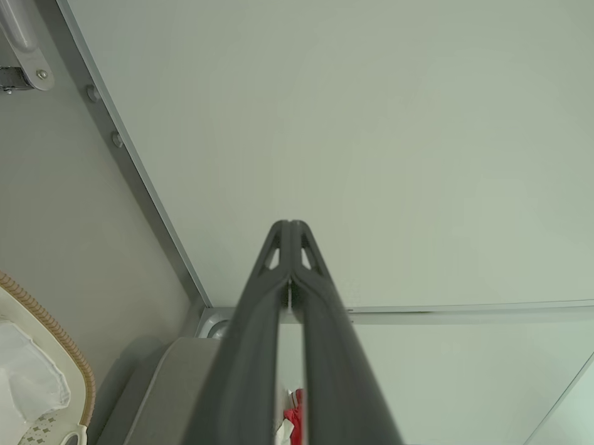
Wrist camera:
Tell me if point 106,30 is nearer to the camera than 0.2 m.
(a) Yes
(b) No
(b) No
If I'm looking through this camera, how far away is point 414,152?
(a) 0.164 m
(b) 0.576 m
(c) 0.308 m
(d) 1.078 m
(b) 0.576 m
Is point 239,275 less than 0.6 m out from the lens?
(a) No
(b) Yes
(a) No
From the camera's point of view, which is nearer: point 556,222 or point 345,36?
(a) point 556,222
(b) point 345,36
(b) point 345,36
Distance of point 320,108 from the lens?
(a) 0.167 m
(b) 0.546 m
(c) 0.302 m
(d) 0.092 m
(b) 0.546 m
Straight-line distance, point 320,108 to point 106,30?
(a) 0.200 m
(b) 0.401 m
(b) 0.401 m
